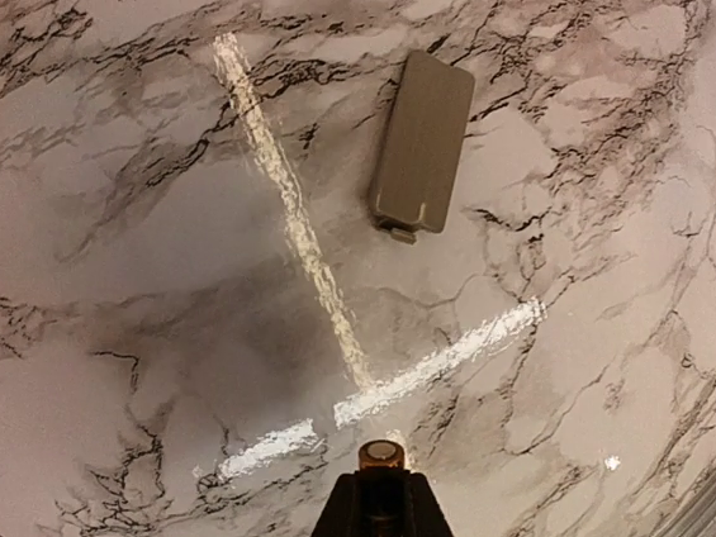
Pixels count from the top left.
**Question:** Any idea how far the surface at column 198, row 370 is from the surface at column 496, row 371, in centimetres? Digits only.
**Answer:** 10.0

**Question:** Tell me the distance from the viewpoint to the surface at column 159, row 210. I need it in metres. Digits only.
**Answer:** 0.112

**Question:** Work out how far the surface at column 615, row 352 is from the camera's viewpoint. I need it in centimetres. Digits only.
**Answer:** 16.0

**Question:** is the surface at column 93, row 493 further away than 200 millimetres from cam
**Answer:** Nope.

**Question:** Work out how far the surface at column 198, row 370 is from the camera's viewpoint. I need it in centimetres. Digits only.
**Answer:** 12.0

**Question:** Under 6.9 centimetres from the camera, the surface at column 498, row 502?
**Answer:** Nope.

